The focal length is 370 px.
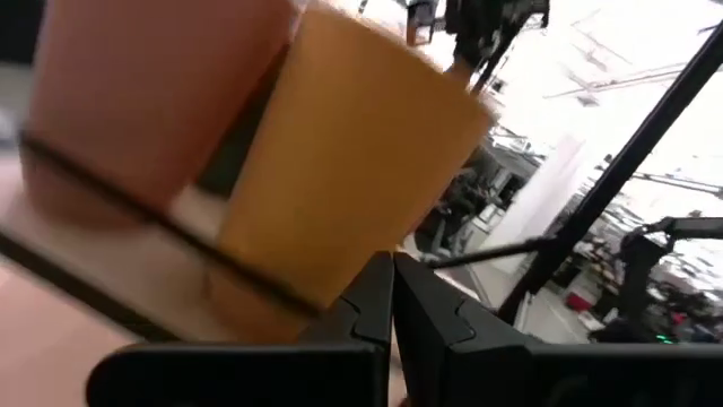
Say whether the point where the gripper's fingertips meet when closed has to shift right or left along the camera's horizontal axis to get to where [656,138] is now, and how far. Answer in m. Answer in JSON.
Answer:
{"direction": "right", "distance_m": 0.528}

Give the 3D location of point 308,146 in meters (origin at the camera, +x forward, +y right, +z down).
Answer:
(0.126, -0.019, -0.021)

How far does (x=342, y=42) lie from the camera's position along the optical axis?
0.371ft

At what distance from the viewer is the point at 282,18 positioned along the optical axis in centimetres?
15.2

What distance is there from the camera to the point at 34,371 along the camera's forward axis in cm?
23.3

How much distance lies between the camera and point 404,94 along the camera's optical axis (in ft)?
0.384

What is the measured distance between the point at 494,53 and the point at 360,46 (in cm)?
47.4

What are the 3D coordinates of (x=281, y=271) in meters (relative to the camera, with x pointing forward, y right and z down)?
(0.149, -0.033, 0.027)

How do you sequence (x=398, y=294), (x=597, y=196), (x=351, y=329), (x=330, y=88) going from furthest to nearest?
(x=597, y=196) > (x=330, y=88) > (x=398, y=294) > (x=351, y=329)

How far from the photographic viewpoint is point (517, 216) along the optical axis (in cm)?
408.3

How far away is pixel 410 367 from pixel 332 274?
0.231 ft

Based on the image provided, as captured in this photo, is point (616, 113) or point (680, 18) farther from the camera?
point (616, 113)

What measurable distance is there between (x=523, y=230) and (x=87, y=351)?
14.101 ft

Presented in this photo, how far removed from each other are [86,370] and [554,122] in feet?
15.924

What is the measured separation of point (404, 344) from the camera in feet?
0.281

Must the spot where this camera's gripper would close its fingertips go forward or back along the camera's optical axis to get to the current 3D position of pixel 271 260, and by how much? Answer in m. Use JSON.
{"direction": "forward", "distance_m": 0.039}

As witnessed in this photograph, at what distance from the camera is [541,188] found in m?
4.018

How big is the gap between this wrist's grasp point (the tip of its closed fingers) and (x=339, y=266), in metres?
0.042

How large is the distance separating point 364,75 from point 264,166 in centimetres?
5.0

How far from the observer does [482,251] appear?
0.772 metres

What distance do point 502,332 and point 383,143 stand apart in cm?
7.8

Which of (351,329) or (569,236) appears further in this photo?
(569,236)

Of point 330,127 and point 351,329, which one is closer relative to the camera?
point 351,329

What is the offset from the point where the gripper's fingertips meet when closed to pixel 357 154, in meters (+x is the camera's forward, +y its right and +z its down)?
(0.016, -0.012, -0.037)

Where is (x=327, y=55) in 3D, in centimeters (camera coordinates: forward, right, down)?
(11.6, -1.2, -4.8)

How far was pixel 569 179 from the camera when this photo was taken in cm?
396.2

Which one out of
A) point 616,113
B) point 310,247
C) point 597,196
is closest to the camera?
point 310,247
